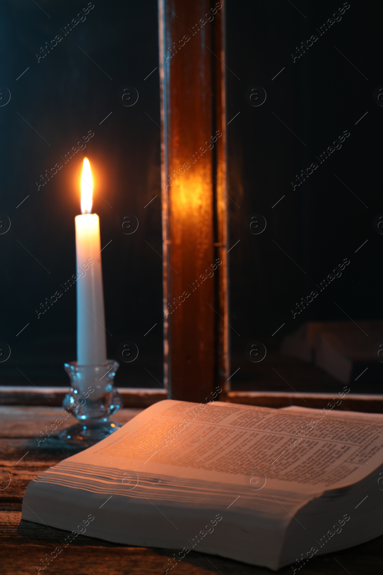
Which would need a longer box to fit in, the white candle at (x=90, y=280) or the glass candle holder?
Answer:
The white candle
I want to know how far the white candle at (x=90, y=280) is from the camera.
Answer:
About 22.0 inches
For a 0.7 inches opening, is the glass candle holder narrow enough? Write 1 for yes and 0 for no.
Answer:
0
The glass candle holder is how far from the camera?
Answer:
About 22.2 inches
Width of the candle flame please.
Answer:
About 0.3 inches
